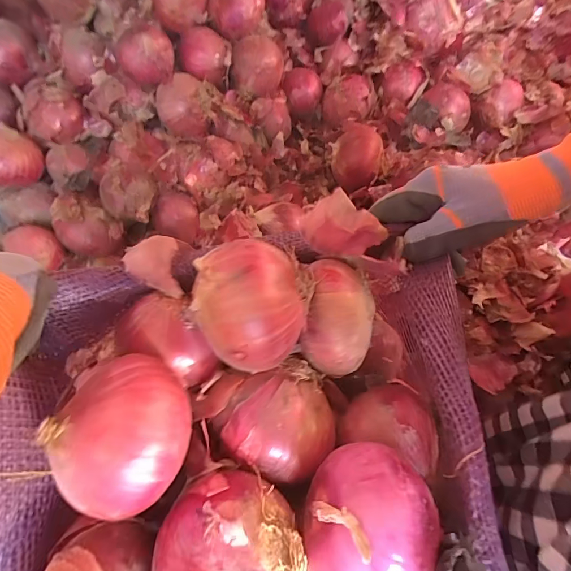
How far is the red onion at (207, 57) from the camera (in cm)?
54.0
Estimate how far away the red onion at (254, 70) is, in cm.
56.2
